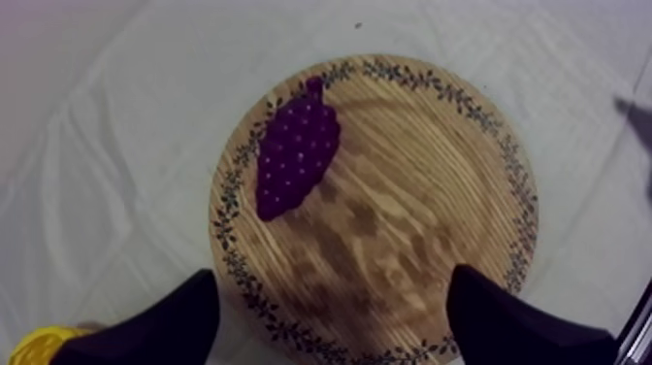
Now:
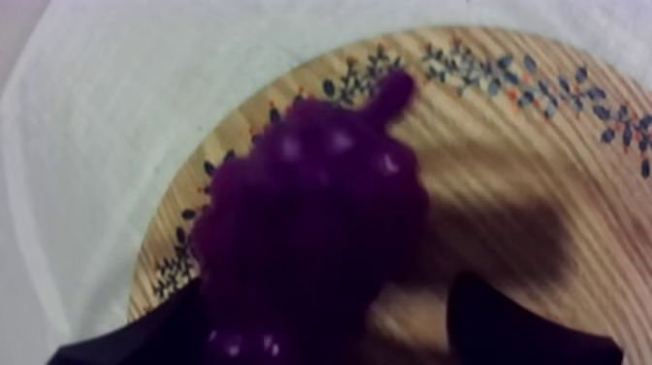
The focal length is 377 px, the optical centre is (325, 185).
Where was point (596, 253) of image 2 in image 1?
[438, 144]
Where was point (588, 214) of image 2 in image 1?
[433, 128]
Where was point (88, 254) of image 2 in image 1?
[193, 150]
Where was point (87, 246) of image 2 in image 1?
[194, 146]
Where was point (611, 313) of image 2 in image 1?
[450, 170]
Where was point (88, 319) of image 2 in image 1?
[183, 188]
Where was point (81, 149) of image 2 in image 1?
[196, 97]
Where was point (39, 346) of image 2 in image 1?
[125, 218]
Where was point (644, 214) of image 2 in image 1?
[461, 130]
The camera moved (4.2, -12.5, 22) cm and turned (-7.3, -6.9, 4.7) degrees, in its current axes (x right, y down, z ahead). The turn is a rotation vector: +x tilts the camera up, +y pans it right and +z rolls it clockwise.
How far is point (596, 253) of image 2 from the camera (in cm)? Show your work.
Same point in image 1: (438, 144)
Lens distortion: too large to triangulate
Depth by eye ≈ 12.0 cm
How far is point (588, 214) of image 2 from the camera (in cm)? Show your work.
Same point in image 1: (433, 128)
Lens distortion: too large to triangulate
Depth by eye ≈ 12.1 cm
